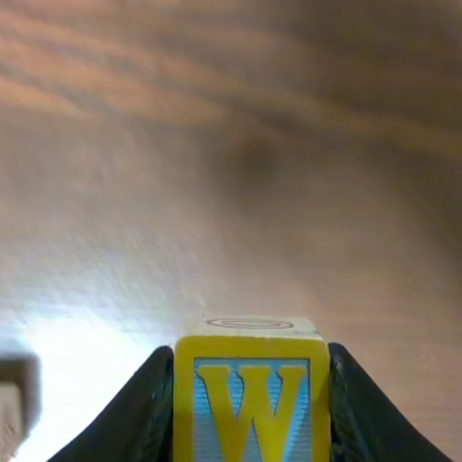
Operator: How far off is the yellow block @ (251, 419) from the hand's fingertips? Use centimeters.
Robot: 1.5 centimeters.
